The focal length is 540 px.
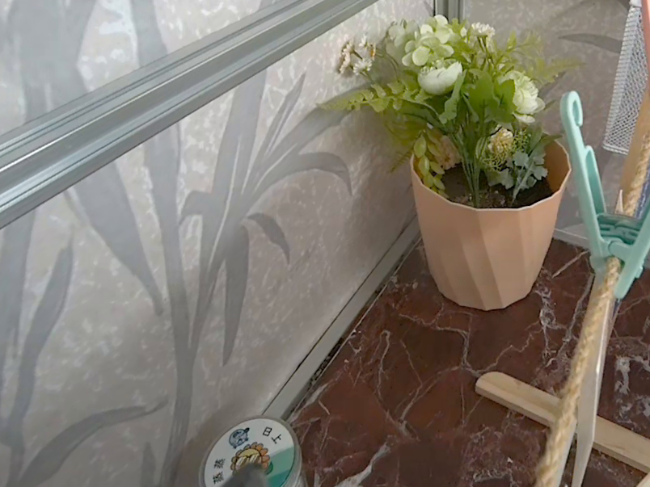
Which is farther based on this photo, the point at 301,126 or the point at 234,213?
the point at 301,126

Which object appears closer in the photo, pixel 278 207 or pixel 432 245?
pixel 278 207

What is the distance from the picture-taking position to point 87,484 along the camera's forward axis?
521 millimetres

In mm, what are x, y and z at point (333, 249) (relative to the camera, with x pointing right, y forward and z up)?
(18, 724, -6)

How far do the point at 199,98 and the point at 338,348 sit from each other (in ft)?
1.32

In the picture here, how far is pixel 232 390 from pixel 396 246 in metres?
0.31

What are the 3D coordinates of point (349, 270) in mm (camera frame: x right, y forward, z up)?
(41, 776, -34)

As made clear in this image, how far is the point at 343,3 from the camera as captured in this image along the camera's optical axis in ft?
1.76

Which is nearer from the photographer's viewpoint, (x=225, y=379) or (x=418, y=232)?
(x=225, y=379)

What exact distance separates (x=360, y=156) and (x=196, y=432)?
0.34 meters

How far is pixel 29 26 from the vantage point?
36.4 cm

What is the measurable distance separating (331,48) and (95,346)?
0.34 m

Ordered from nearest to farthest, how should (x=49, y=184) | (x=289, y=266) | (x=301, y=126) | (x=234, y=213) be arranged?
(x=49, y=184) < (x=234, y=213) < (x=301, y=126) < (x=289, y=266)

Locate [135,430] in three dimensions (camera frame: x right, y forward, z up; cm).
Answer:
(-15.1, 54.5, -14.7)

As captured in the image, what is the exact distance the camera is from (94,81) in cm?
40.6

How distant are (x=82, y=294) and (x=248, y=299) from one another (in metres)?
0.18

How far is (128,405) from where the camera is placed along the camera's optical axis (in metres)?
0.53

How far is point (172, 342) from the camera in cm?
54.7

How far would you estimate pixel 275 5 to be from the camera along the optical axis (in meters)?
0.51

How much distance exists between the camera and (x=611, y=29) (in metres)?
0.63

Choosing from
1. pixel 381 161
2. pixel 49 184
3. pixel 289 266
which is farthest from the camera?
pixel 381 161

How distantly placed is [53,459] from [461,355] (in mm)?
405

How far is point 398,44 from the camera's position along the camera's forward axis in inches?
23.63
